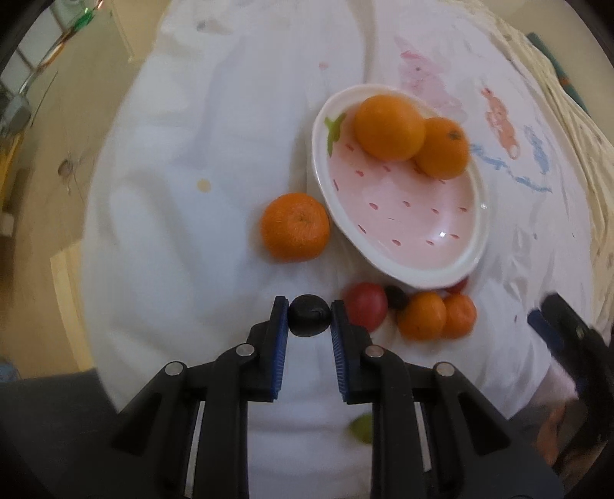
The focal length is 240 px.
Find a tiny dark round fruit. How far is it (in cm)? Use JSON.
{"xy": [310, 316], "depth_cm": 10.9}
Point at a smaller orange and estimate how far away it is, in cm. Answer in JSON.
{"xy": [461, 311], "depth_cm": 17.1}
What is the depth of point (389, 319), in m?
0.179
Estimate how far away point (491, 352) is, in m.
0.189
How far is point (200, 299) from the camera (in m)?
0.137
